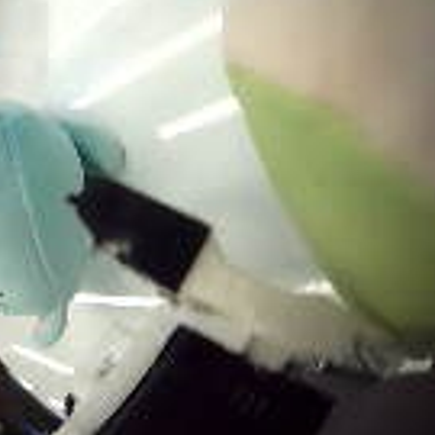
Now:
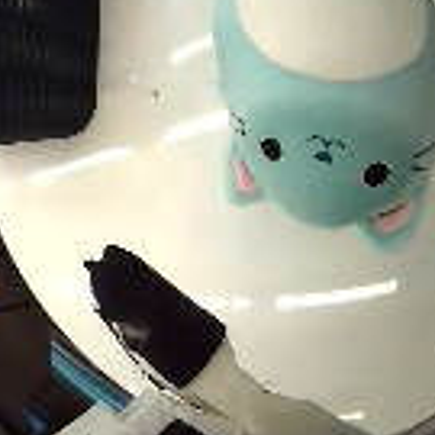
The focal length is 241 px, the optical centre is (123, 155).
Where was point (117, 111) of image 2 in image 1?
out of view
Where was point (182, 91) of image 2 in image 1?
hidden
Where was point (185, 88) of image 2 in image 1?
hidden
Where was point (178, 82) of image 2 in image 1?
hidden
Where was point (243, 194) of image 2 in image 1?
out of view
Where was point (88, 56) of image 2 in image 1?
out of view
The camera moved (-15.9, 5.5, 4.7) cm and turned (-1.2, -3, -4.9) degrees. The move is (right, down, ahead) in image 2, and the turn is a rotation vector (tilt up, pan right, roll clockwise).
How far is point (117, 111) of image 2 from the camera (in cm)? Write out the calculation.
Same point in image 1: out of view, so can't triangulate
Estimated depth ≈ 21.7 cm
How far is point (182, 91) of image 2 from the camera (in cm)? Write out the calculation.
Same point in image 1: hidden, so can't triangulate
Estimated depth ≈ 17.8 cm
